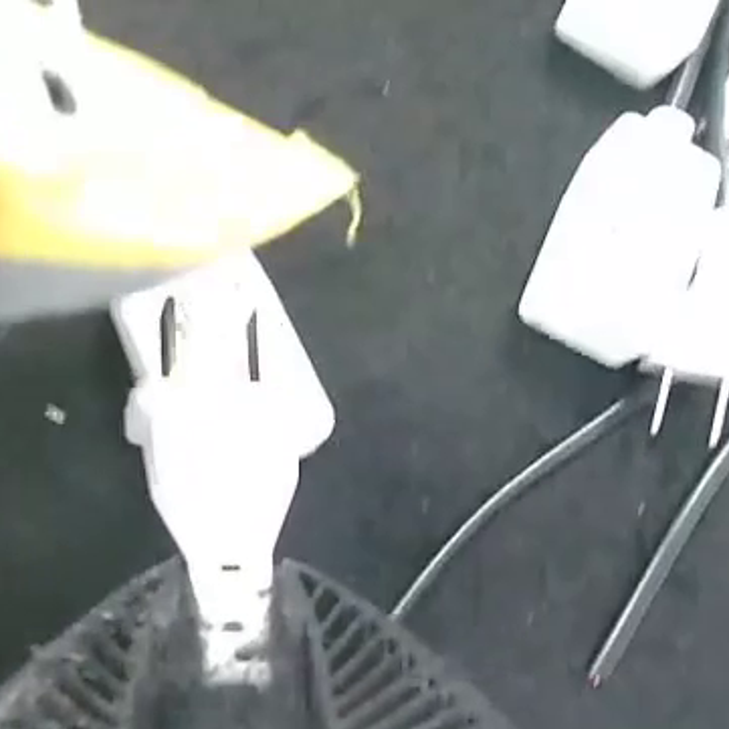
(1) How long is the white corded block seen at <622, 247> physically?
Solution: around 6.1 cm
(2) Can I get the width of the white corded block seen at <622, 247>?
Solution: around 3.2 cm
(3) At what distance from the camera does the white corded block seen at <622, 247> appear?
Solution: around 19.9 cm
